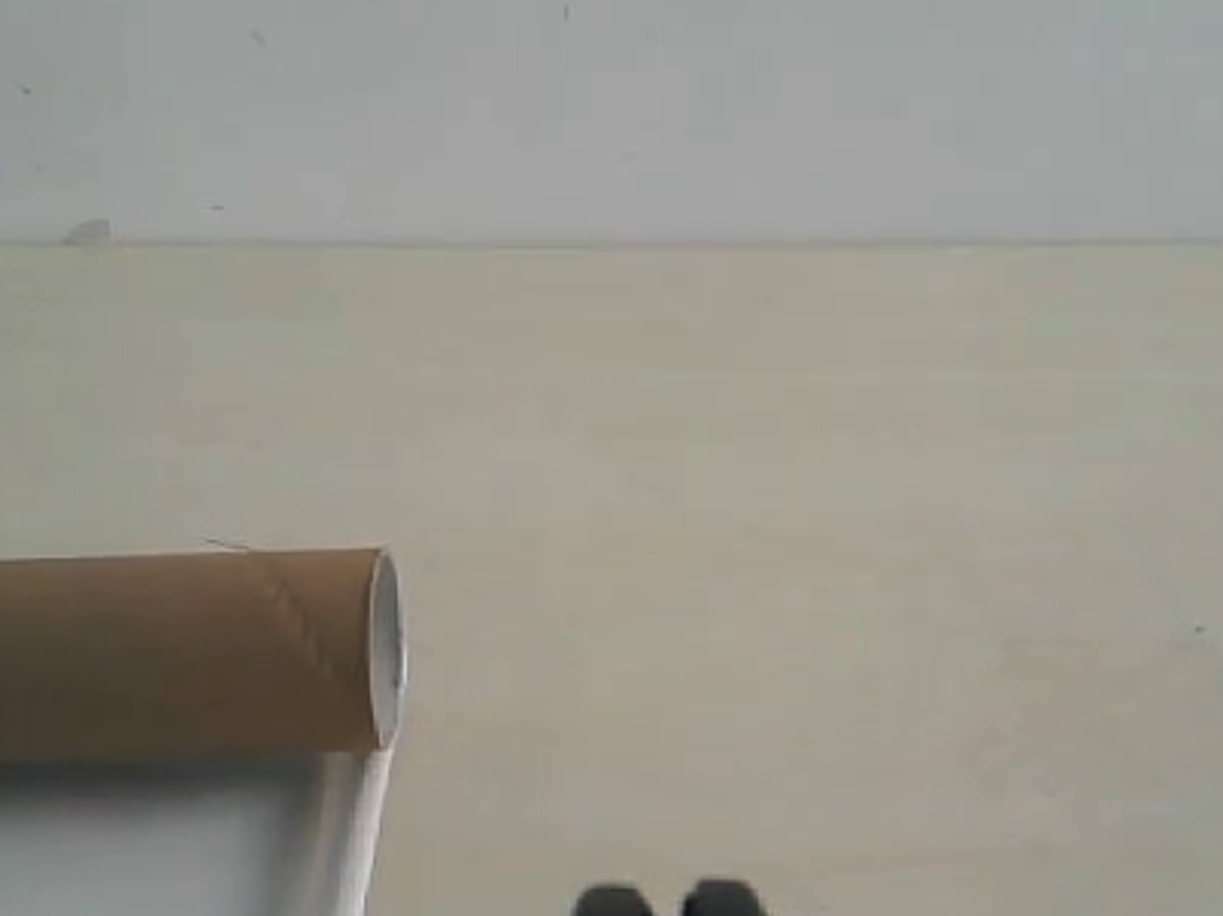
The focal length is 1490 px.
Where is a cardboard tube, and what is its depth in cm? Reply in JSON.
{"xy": [156, 656], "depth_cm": 34.4}
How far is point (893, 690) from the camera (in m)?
0.420
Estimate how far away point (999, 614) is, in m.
0.450
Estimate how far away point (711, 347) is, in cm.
59.0
